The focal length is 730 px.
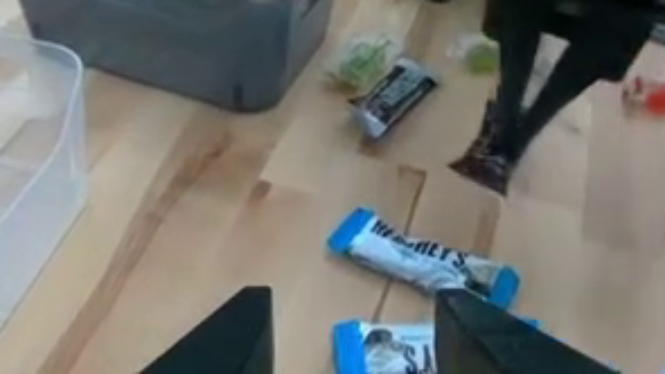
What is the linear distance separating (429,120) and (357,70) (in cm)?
5.8

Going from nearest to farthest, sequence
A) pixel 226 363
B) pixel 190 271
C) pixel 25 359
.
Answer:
pixel 226 363 < pixel 25 359 < pixel 190 271

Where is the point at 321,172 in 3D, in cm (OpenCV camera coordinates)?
(-0.7, -0.8, 41.5)

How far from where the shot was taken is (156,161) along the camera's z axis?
1.342ft

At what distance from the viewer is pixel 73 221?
1.215 ft

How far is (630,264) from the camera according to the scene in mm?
387

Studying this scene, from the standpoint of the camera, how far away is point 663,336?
0.35m

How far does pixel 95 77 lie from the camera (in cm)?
45.9

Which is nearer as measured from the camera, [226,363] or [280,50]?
[226,363]

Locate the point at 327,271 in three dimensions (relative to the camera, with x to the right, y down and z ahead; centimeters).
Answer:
(-0.3, 4.2, 36.3)

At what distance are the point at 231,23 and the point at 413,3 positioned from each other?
0.20 m

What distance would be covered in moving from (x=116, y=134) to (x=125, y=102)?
30mm

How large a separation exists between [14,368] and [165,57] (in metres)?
0.21

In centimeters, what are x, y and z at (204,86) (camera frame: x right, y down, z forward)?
(-7.9, -6.1, 44.2)

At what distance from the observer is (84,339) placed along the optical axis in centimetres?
32.2

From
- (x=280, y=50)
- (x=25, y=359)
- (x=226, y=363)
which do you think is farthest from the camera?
(x=280, y=50)

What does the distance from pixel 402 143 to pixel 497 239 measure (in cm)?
8.6

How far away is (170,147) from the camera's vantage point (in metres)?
0.42

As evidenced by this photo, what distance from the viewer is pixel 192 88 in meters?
0.45

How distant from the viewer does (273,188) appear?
0.40m

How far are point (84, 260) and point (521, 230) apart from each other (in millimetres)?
227

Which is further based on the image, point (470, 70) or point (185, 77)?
point (470, 70)
